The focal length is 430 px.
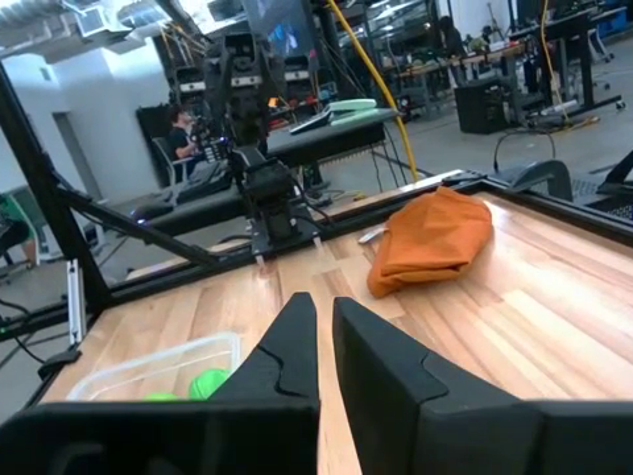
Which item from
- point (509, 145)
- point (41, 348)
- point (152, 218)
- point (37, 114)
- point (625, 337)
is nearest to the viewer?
point (625, 337)

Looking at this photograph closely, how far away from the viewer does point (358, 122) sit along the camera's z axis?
3.419 feet

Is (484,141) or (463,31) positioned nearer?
(484,141)

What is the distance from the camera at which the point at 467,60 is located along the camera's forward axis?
4.693 metres

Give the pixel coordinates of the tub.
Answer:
(153, 370)

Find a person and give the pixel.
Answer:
(180, 139)

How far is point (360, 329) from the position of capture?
84 millimetres

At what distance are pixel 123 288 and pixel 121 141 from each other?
4822 millimetres

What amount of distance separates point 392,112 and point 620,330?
2.482ft

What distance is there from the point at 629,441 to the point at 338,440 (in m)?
0.339

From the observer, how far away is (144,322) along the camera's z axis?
0.654 meters

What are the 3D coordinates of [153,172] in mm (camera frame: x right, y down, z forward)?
(-2037, -814, 5149)

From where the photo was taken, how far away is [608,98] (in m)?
4.142

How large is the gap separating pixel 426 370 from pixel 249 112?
590 millimetres

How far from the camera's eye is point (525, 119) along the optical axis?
4287 mm

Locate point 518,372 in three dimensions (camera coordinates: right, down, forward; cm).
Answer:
(16.6, 11.2, 36.8)

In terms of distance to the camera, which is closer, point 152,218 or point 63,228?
point 63,228

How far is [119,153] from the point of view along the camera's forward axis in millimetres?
4982

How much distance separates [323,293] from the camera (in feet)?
1.932
